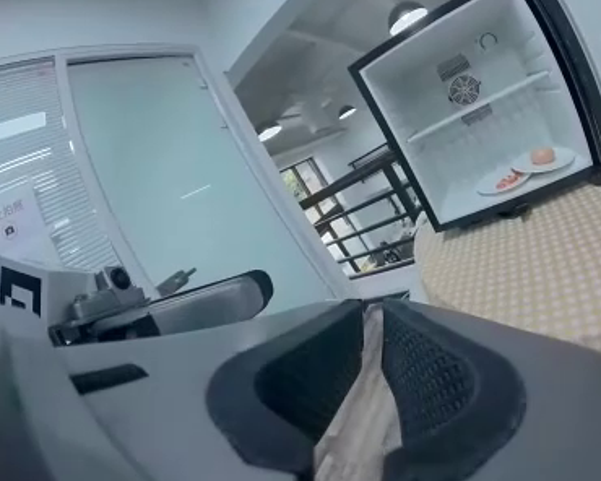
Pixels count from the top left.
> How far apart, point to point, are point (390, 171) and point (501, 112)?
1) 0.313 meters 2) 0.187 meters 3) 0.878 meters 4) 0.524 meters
3
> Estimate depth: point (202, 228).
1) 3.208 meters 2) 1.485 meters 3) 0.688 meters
2
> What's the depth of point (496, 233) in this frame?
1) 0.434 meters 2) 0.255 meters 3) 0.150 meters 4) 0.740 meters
1
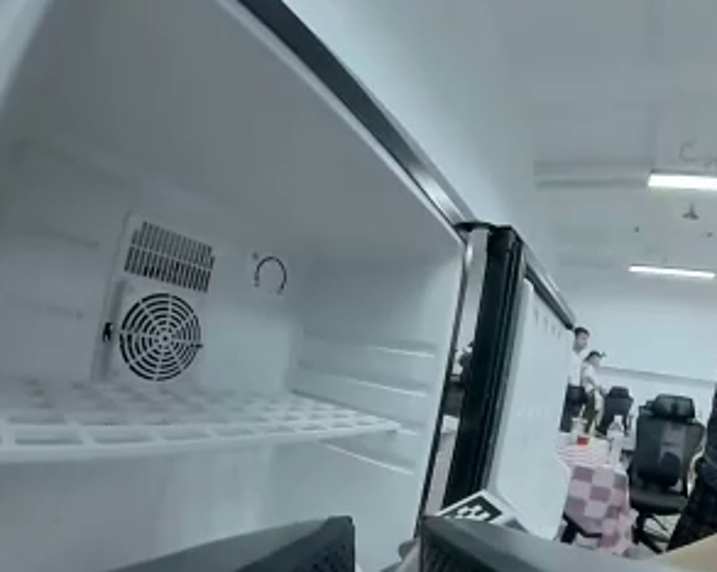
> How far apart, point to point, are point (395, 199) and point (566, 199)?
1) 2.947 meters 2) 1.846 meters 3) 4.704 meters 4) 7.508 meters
3
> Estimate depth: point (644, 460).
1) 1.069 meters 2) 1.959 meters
2
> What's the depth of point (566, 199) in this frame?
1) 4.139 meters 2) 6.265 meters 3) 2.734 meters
1
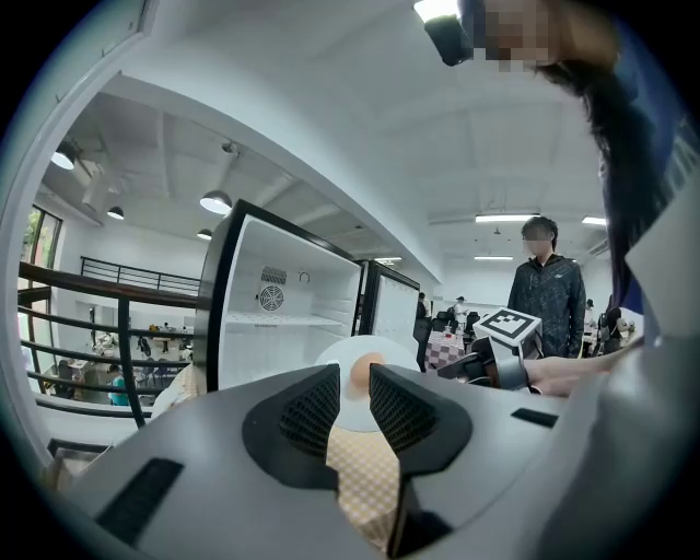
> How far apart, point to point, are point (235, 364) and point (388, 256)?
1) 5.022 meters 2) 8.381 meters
1
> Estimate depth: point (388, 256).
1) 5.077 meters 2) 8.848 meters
1
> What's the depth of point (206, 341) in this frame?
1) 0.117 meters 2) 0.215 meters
2
